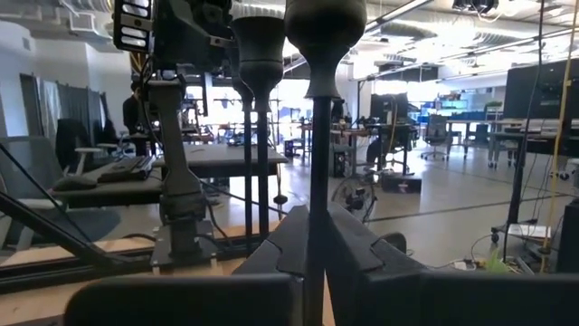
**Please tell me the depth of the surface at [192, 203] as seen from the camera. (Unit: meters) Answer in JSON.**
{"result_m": 0.578}

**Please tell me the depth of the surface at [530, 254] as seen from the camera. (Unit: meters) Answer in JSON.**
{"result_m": 2.384}

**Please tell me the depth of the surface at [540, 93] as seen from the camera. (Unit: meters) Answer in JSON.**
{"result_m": 2.201}

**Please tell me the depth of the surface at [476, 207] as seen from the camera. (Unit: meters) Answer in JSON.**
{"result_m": 3.669}

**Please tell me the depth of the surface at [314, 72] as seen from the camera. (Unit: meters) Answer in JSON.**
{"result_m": 0.087}

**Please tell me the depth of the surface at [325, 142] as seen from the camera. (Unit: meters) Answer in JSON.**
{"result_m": 0.089}

